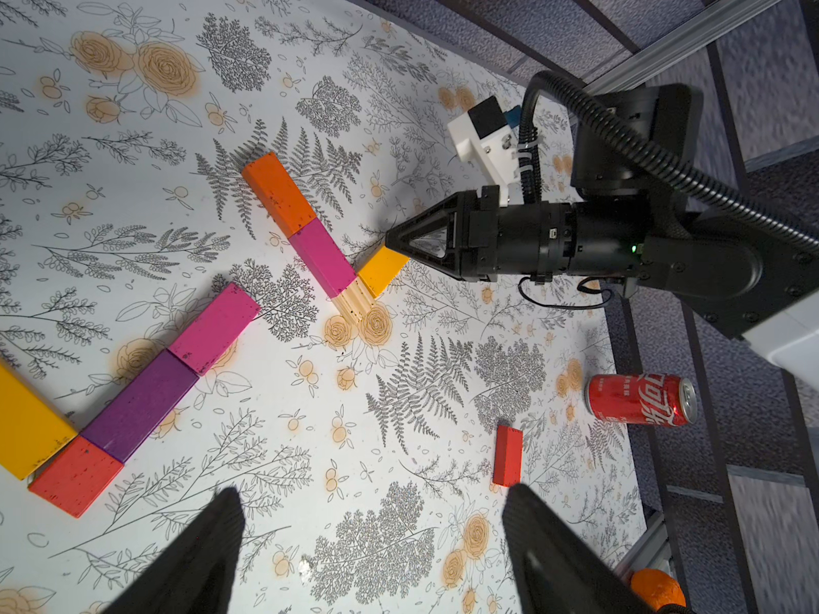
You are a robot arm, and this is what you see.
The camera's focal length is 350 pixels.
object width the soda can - 6.3 cm
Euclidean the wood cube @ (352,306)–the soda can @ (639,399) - 42.5 cm
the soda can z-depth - 46.4 cm
